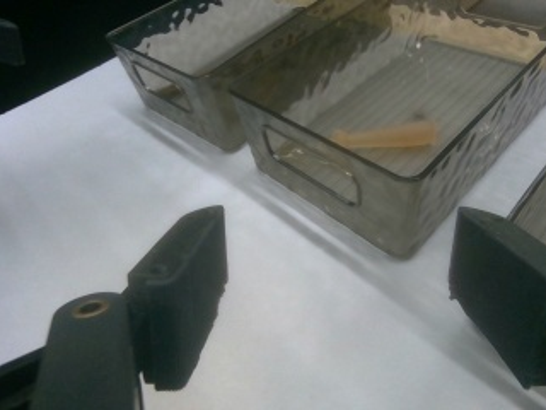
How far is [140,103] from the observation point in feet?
1.38

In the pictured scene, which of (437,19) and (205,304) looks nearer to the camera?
(205,304)

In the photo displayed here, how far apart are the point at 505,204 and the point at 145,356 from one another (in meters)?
0.25

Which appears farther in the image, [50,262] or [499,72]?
[499,72]

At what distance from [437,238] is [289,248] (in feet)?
0.32

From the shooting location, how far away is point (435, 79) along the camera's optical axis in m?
0.34

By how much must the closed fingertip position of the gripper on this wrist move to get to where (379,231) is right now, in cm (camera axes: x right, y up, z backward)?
(4.7, -1.0, -11.1)

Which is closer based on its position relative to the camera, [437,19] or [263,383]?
[263,383]

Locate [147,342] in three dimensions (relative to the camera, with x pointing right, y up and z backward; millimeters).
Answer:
(-22, -25, -69)

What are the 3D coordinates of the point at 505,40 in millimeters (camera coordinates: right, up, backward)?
(223, 158, -334)

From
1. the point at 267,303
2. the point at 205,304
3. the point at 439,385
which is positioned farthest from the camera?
the point at 267,303

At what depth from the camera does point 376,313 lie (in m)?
0.21

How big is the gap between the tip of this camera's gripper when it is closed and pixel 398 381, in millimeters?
123

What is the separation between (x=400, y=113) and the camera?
317 millimetres

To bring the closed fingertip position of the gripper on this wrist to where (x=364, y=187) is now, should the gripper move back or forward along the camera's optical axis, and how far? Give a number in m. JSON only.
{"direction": "forward", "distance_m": 0.091}

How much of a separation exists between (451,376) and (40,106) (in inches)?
19.62

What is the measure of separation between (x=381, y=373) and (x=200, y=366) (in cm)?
10.2

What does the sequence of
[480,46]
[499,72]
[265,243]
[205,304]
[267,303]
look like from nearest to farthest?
[205,304], [267,303], [265,243], [499,72], [480,46]

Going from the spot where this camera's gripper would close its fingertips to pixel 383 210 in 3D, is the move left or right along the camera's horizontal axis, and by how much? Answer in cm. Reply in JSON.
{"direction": "right", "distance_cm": 4.3}

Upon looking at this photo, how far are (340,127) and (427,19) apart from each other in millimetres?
172

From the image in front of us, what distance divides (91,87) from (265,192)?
0.983ft

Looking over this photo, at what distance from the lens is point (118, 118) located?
407 mm

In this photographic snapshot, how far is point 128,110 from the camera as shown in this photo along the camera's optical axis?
415mm

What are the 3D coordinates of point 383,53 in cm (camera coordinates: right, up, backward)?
(11.1, 15.1, -36.2)

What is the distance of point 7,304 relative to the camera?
0.28 m

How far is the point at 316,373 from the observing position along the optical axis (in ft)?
0.65

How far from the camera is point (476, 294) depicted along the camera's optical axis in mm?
82
